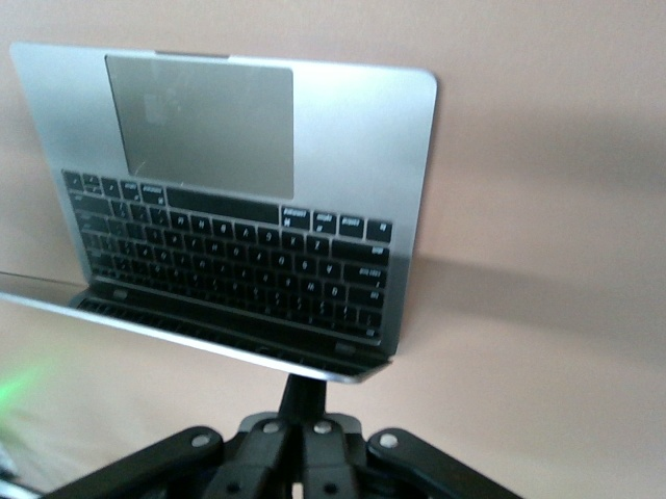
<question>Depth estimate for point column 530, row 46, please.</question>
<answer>About 205 millimeters.</answer>
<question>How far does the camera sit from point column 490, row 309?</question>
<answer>I'd say 282 millimeters.</answer>
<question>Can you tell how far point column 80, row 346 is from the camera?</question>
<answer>Somewhere near 449 millimeters.</answer>
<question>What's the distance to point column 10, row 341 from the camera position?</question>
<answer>Its depth is about 487 millimeters.</answer>
